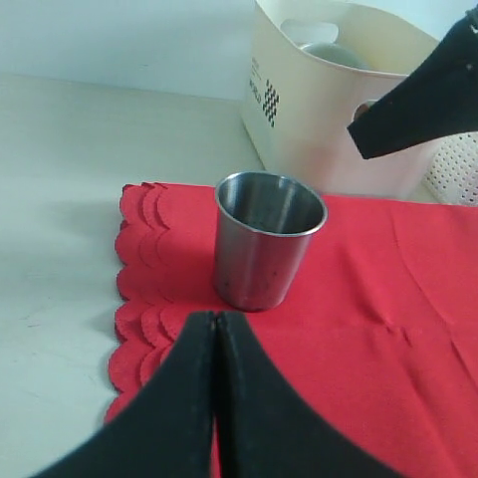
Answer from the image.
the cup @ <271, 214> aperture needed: 0.06 meters.
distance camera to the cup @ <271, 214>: 0.36 meters.
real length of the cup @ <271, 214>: 0.10 meters.
